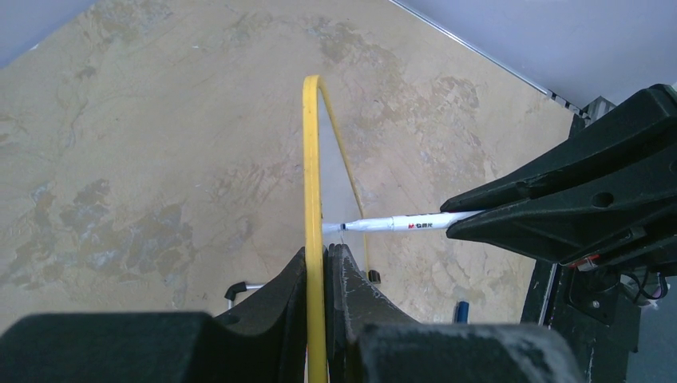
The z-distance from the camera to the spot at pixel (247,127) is 45 cm.
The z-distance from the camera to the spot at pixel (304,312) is 11 cm.
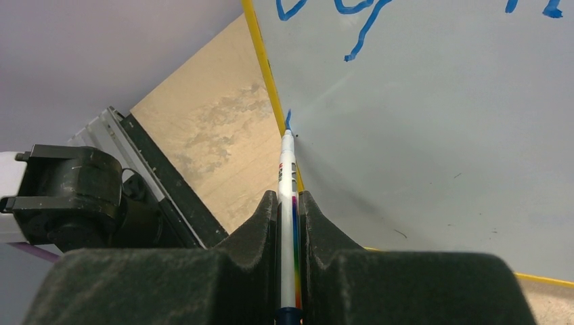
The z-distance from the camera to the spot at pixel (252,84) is 45 cm.
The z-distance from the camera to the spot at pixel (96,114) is 52 cm.
